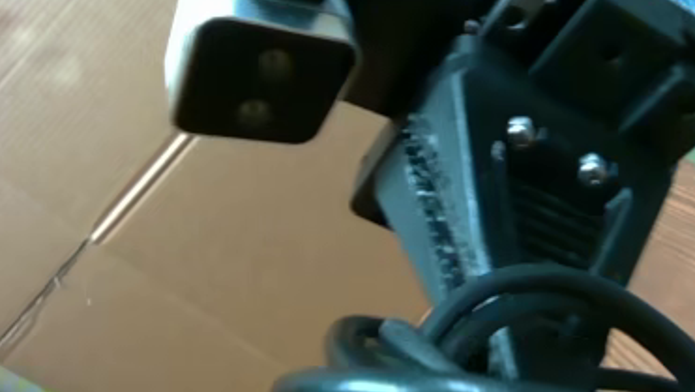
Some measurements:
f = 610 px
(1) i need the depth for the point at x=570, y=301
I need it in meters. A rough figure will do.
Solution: 0.10m
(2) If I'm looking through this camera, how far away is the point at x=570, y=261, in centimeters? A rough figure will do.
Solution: 14cm
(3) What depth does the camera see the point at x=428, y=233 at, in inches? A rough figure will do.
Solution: 6in
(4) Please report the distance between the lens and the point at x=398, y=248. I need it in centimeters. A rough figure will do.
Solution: 88cm
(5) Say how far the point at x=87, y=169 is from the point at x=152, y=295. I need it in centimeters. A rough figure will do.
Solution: 19cm
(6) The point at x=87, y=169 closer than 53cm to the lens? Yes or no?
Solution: No
